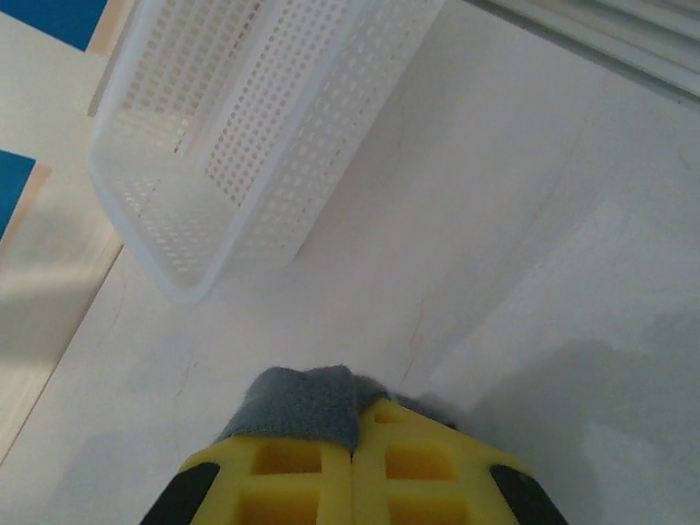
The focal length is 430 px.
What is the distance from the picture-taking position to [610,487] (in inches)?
8.75

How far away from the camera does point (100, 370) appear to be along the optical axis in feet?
1.82

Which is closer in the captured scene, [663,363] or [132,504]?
[663,363]

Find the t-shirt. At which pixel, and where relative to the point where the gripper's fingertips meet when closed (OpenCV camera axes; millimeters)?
[301,405], offset (-10, -8, -17)

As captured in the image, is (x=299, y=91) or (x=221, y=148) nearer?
(x=299, y=91)

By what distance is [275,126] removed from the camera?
404mm

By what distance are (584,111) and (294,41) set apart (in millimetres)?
270

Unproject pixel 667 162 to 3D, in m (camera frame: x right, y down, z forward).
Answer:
(0.170, -0.053, 0.226)

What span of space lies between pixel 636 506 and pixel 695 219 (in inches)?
5.85

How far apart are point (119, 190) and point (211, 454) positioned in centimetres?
38.1

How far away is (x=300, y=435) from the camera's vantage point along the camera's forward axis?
72 millimetres

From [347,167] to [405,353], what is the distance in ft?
0.51

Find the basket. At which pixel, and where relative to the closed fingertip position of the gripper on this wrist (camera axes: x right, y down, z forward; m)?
(219, 142), offset (-0.136, -0.159, 0.356)

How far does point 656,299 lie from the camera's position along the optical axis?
0.22 metres

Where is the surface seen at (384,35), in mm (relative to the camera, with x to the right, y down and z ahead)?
(23, -143, 269)

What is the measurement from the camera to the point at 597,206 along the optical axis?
0.797 feet

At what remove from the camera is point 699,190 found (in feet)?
0.71

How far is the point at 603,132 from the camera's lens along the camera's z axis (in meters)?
0.25

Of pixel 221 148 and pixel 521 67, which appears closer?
pixel 521 67
